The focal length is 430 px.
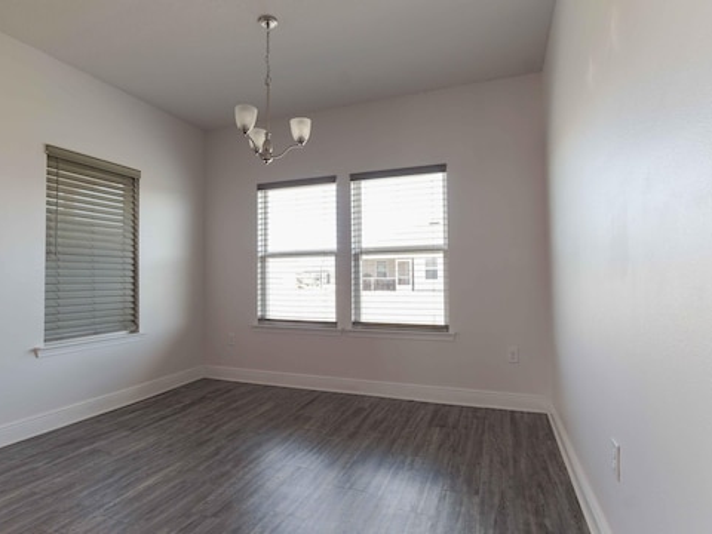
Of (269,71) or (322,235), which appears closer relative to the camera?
(269,71)

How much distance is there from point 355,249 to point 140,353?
227cm

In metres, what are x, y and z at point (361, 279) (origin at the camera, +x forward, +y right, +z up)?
(4.15, 0.03, -0.12)

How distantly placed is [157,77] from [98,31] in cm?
70

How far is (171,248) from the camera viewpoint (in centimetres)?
425

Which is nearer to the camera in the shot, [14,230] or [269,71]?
[14,230]

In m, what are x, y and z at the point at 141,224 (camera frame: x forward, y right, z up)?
(3.89, -2.05, 0.40)

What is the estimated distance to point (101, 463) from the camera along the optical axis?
249 cm

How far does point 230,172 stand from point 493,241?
282cm

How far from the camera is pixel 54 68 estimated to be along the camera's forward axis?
308cm

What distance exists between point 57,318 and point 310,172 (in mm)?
2584

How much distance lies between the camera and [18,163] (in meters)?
2.82

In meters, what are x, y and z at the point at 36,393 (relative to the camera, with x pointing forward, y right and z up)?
(2.91, -2.34, -0.93)

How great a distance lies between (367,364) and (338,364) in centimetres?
29

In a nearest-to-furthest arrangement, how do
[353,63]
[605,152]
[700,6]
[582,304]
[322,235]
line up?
[700,6] → [605,152] → [582,304] → [353,63] → [322,235]

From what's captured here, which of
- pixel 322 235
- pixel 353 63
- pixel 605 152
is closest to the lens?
pixel 605 152

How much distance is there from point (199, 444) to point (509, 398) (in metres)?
2.52

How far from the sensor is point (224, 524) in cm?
192

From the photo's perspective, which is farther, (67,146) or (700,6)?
(67,146)

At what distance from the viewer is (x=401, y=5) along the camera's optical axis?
2.69 m

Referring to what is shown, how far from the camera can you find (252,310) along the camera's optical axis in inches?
177

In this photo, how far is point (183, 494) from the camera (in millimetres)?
2161

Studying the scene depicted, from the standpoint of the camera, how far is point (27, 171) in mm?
2884
